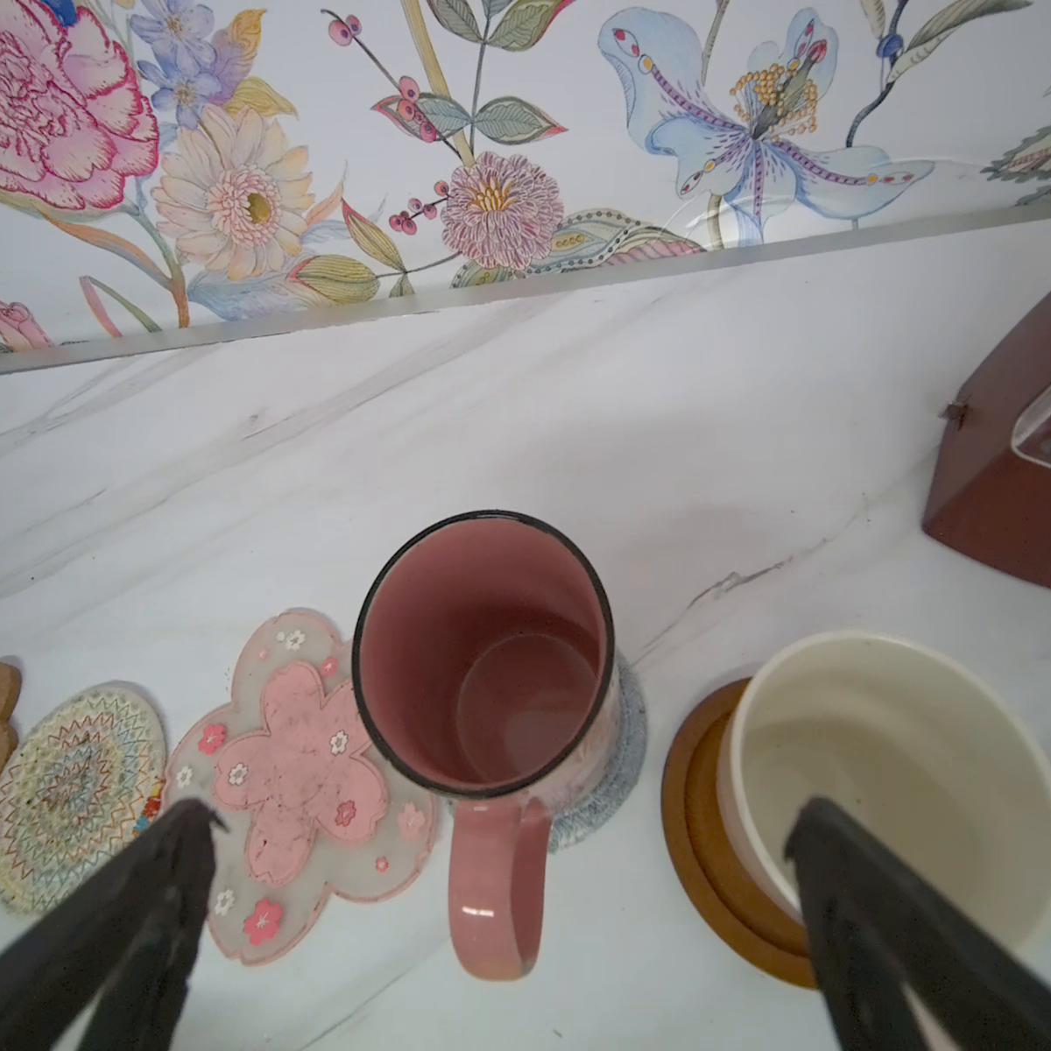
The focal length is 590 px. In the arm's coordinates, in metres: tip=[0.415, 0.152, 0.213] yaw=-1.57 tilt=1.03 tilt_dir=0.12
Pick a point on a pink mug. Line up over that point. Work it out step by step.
Pink mug: at (456, 585)
Where the gripper would land: (580, 864)
Gap right in the picture: about -0.037 m
Gap up in the picture: about 0.092 m
Picture right, in the arm's axes = (cos(yaw), sin(yaw)) = (cos(-1.57), sin(-1.57)) = (0.001, -1.000)
Picture up, in the arm's axes = (-sin(yaw), cos(yaw)) = (1.000, 0.001)
Move = gap right * picture right + gap up * picture up = -0.037 * (0.001, -1.000) + 0.092 * (1.000, 0.001) = (0.092, 0.037) m
Target = tip + move = (0.415, 0.152) + (0.092, 0.037) = (0.507, 0.189) m
Length of the move = sqrt(0.092^2 + 0.037^2) = 0.099 m
Already lined up (within 0.02 m)? 0.099 >= 0.02, so no
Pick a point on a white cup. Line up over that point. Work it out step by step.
White cup: at (864, 724)
Where the gripper would land: (580, 864)
Gap right in the picture: about 0.113 m
Gap up in the picture: about 0.039 m
Picture right, in the arm's axes = (cos(yaw), sin(yaw)) = (cos(-1.57), sin(-1.57)) = (0.001, -1.000)
Picture up, in the arm's axes = (-sin(yaw), cos(yaw)) = (1.000, 0.001)
Move = gap right * picture right + gap up * picture up = 0.113 * (0.001, -1.000) + 0.039 * (1.000, 0.001) = (0.039, -0.113) m
Target = tip + move = (0.415, 0.152) + (0.039, -0.113) = (0.454, 0.039) m
Length of the move = sqrt(0.039^2 + (-0.113)^2) = 0.120 m
Already lined up (within 0.02 m)? 0.120 >= 0.02, so no
